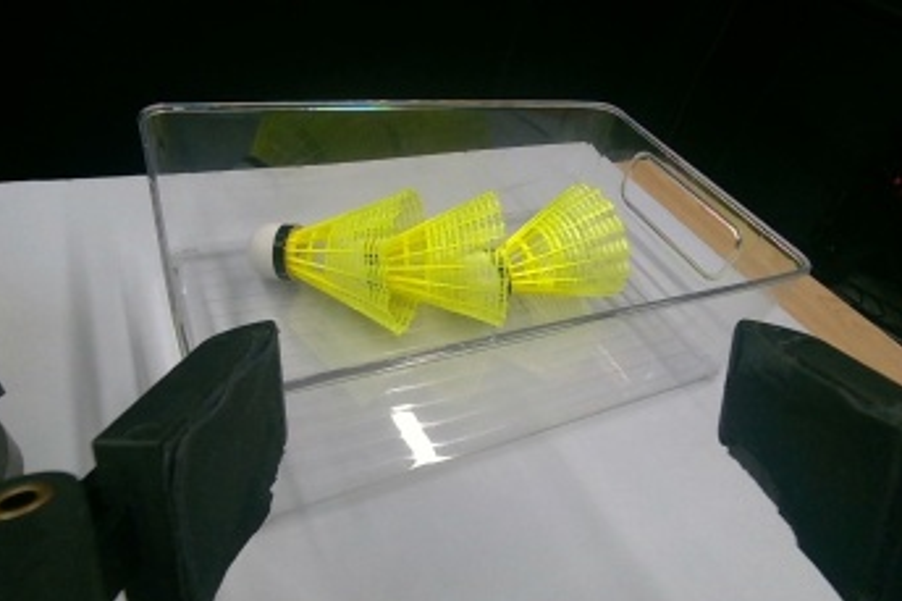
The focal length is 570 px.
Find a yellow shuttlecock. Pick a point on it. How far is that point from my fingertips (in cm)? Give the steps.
Where the fingertips would meet: pixel (497, 348), depth ≈ 11.2 cm
Yellow shuttlecock: pixel (439, 269), depth ≈ 25.7 cm
Ahead = object depth - fingertip depth = 25.7 - 11.2 = 14.5 cm
Right of the fingertips ≈ -1.5 cm
Down from the fingertips ≈ -2.7 cm
Total distance = √(ahead² + right² + down²) = √(14.5² + (-1.5)² + (-2.7)²) = 14.8 cm
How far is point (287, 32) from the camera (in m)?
0.72
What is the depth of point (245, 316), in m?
0.27
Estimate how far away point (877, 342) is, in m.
0.39
